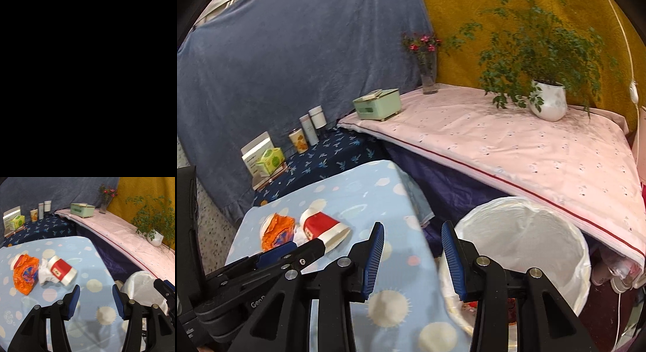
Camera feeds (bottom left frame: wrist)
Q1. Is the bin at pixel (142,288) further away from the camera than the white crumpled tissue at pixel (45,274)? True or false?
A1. True.

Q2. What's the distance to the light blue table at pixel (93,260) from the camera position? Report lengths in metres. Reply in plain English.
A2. From the viewpoint of this photo, the light blue table at pixel (93,260) is 0.355 m away.

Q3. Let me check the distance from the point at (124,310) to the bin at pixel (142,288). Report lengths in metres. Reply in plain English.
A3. The vector from the point at (124,310) to the bin at pixel (142,288) has a length of 0.415 m.

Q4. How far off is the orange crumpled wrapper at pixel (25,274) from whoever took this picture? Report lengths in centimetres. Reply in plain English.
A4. From the lens, the orange crumpled wrapper at pixel (25,274) is about 22.1 cm away.

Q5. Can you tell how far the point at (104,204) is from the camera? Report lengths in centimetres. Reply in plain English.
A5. The camera sees the point at (104,204) at a depth of 86.9 cm.

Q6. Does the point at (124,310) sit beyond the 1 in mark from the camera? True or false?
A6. True.

